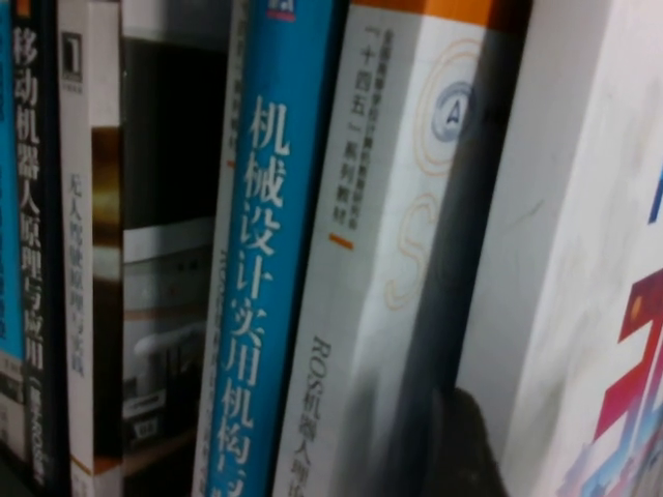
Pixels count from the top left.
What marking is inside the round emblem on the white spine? A letter A
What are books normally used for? They are used for reading and learning.
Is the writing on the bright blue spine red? No, the large writing on the bright blue spine is white.
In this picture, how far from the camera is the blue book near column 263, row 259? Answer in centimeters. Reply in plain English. About 13.0 cm.
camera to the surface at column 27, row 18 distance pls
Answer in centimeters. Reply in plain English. Somewhere near 15.5 cm.
